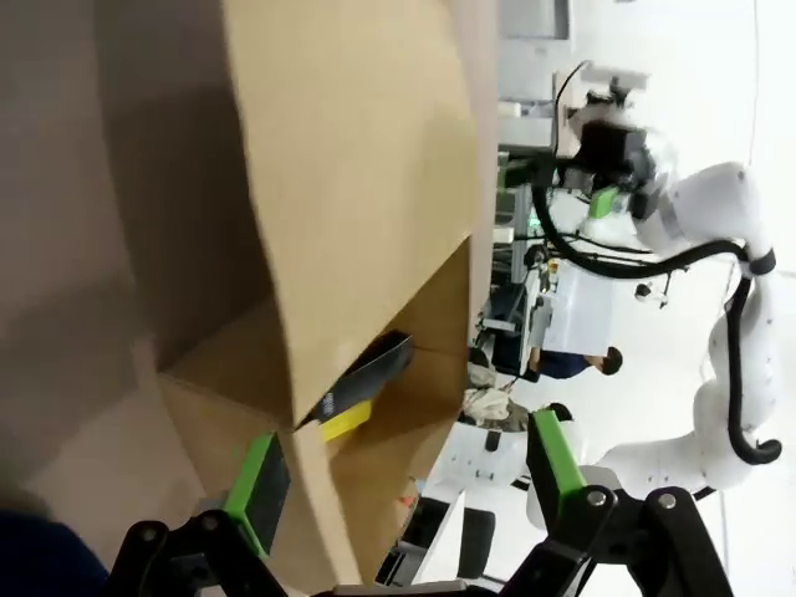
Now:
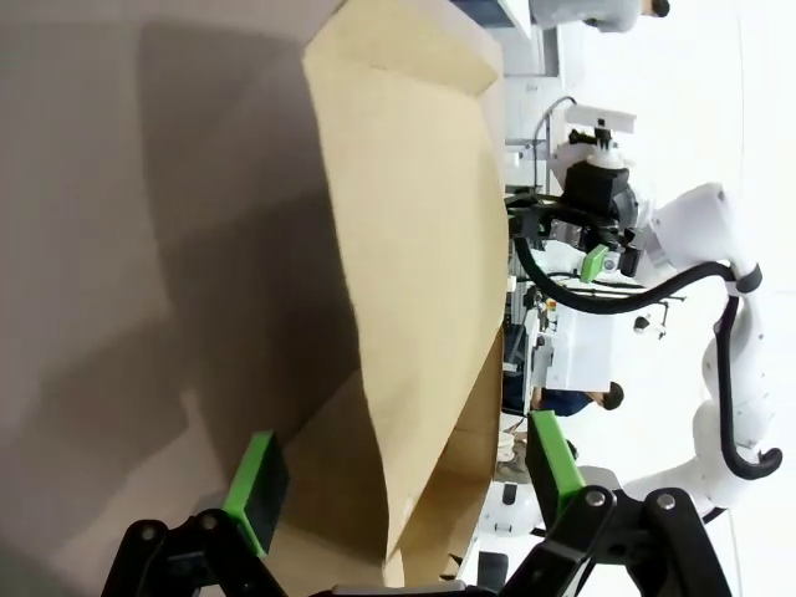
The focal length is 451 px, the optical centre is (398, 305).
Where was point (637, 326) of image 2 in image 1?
[638, 293]
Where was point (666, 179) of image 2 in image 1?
[673, 148]
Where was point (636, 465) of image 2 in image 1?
[632, 431]
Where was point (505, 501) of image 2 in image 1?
[487, 448]
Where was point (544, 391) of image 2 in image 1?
[541, 352]
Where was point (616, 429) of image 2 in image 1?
[614, 394]
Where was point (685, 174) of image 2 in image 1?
[694, 144]
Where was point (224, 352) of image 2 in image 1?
[157, 213]
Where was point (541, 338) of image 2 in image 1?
[540, 299]
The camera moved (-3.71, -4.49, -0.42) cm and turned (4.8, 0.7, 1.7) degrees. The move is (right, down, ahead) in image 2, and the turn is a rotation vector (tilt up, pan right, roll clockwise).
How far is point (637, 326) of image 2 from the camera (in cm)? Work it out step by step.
Same point in image 1: (638, 293)
Lens distortion: too large to triangulate
Depth ≈ 261.0 cm
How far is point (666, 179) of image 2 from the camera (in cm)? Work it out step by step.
Same point in image 1: (673, 148)
Lens distortion: too large to triangulate
Depth ≈ 310.5 cm
